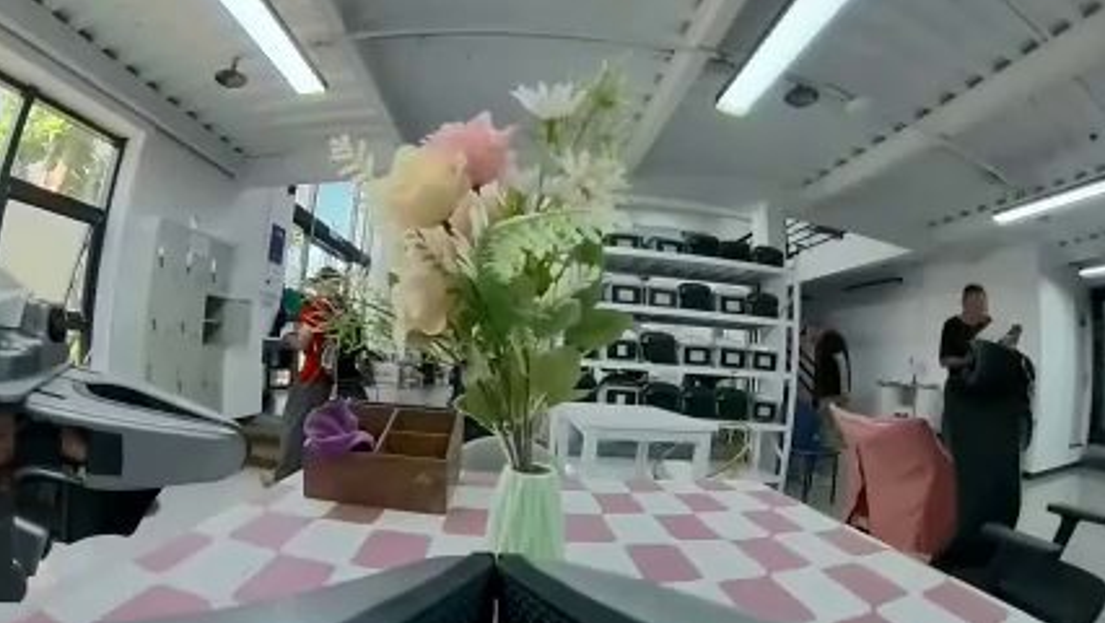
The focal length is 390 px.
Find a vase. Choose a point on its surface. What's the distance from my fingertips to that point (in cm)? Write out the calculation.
Where the fingertips would meet: pixel (477, 546), depth: about 10.7 cm
Vase: pixel (527, 512), depth: about 23.8 cm
Ahead = object depth - fingertip depth = 23.8 - 10.7 = 13.1 cm
Right of the fingertips: about 2.4 cm
Down from the fingertips: about 4.2 cm
Distance = sqrt(ahead^2 + right^2 + down^2) = sqrt(13.1^2 + 2.4^2 + 4.2^2) = 14.0 cm
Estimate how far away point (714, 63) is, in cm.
188.6
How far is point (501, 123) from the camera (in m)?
2.876
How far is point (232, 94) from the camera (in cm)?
233.7
